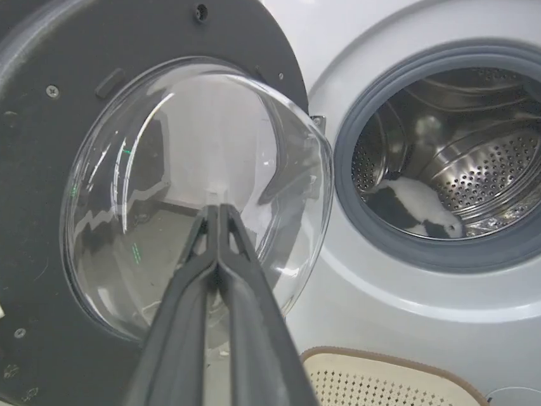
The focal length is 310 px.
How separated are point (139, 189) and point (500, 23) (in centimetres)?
47.4

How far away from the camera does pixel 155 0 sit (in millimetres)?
230

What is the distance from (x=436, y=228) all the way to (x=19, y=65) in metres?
0.750

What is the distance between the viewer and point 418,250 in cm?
55.0

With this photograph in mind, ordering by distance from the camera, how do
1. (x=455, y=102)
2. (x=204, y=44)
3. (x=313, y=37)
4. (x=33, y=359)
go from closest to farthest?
(x=33, y=359) → (x=204, y=44) → (x=313, y=37) → (x=455, y=102)

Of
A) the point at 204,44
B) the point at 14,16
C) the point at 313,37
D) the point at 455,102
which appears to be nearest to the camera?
the point at 14,16

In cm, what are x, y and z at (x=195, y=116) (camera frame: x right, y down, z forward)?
(-6.2, -7.1, 24.6)

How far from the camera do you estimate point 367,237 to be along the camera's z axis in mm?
571

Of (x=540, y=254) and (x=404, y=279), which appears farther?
(x=404, y=279)

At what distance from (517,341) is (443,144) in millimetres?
462

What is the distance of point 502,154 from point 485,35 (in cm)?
40.4

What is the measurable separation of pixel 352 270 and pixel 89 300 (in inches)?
18.72

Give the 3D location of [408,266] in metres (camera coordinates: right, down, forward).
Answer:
(0.231, 0.108, 0.564)

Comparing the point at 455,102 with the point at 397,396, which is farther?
the point at 455,102

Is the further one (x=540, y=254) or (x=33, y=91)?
(x=540, y=254)

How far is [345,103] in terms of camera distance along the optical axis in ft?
1.640

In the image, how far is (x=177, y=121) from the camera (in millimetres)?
241

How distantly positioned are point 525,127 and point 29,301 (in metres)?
0.873

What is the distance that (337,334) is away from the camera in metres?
0.644

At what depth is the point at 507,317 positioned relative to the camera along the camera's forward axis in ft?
1.725

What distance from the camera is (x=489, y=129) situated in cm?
74.3

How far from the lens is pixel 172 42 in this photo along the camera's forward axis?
0.828 ft

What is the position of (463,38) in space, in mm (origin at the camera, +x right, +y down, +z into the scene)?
(248, -213, 423)
